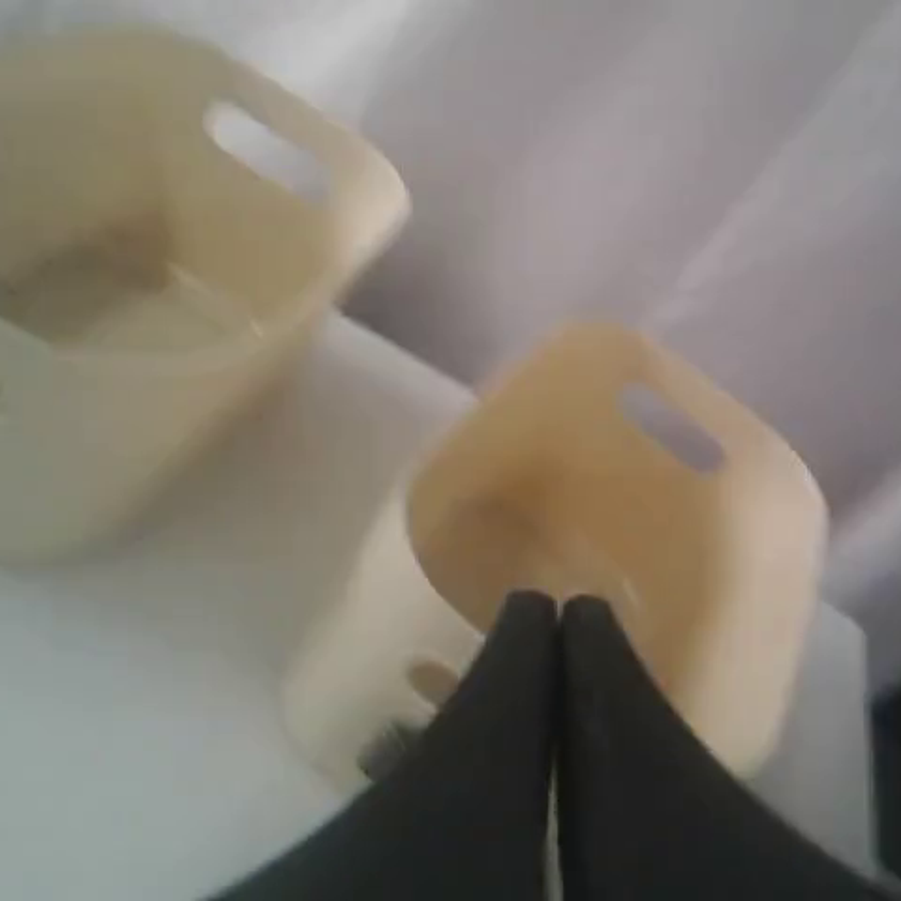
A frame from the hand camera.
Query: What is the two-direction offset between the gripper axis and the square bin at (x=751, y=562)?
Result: right by 10.5 cm, down by 17.2 cm
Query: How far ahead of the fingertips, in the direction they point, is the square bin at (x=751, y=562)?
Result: 32.8 cm
